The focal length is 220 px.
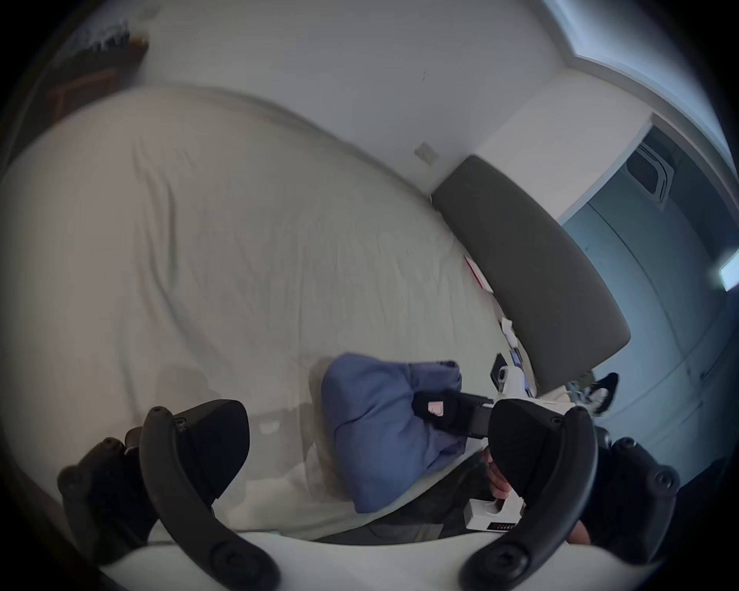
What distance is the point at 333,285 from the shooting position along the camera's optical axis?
0.331 meters

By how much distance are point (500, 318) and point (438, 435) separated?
78.8 centimetres

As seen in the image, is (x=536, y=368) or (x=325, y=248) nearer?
(x=325, y=248)

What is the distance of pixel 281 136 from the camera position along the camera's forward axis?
24.34 inches

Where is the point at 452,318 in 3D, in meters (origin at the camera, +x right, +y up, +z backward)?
(0.207, -0.056, -0.525)

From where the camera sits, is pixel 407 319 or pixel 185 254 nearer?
pixel 185 254

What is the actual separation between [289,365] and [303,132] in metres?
1.025

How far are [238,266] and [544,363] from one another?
3.622 feet

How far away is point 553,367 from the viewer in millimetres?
695

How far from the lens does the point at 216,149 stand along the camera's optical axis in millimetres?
348

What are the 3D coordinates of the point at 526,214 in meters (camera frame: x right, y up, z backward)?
(0.806, 0.420, -0.886)

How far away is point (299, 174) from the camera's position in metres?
0.496

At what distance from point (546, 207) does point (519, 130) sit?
660 mm

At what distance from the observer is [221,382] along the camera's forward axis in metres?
0.158

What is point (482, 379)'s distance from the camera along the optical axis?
460mm

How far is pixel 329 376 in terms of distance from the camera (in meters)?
0.203

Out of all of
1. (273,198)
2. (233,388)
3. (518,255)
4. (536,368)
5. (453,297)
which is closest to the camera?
(233,388)

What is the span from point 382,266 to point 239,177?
35.3 cm

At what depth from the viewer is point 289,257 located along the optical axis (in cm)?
30.8

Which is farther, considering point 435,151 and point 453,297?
point 435,151

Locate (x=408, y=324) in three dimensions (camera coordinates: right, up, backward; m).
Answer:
(0.071, -0.052, -0.393)

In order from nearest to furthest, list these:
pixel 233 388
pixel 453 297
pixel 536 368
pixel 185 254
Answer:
pixel 233 388, pixel 185 254, pixel 453 297, pixel 536 368

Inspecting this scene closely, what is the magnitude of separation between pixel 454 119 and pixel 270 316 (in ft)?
5.206
